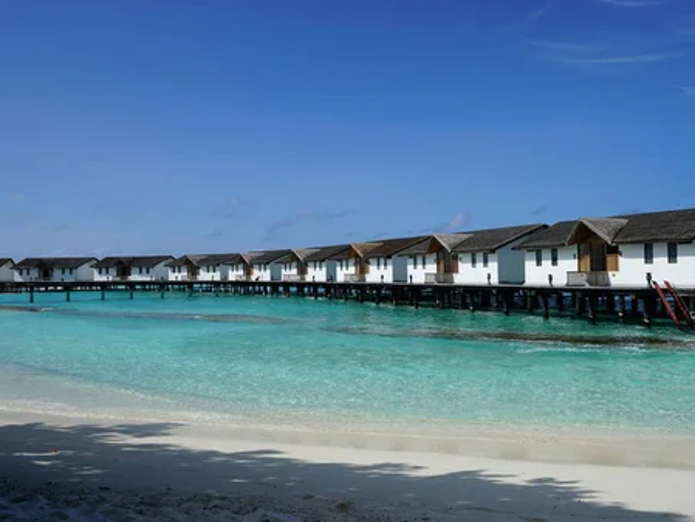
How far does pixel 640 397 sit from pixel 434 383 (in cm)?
487

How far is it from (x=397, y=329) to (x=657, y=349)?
486 inches

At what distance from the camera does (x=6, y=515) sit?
549cm

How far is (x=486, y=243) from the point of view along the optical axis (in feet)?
136

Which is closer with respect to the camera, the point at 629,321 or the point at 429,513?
the point at 429,513

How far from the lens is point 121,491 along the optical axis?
708cm

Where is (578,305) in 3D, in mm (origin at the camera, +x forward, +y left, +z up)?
(34546, -12367, -2410)

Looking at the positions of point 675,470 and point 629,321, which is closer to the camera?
point 675,470

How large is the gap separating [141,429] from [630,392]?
10699 millimetres

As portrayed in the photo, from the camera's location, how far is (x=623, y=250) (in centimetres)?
3099

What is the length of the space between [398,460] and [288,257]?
6330 centimetres

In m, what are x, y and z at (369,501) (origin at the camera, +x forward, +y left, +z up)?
(7.00, -0.23, -2.56)

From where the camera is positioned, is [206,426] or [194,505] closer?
[194,505]

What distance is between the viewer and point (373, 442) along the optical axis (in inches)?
415

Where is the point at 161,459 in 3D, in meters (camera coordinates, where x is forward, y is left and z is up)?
(9.25, 2.58, -2.76)

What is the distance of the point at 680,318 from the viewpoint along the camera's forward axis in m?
30.6

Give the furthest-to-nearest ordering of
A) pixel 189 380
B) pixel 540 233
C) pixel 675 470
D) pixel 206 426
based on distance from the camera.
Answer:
1. pixel 540 233
2. pixel 189 380
3. pixel 206 426
4. pixel 675 470

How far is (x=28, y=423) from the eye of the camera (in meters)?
12.3

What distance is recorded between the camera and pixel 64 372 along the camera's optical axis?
20.0 m

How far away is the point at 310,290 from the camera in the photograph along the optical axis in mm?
71849

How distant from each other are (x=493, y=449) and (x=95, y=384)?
1181 centimetres

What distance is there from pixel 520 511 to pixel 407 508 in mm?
1152

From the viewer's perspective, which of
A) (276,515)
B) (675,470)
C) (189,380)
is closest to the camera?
(276,515)
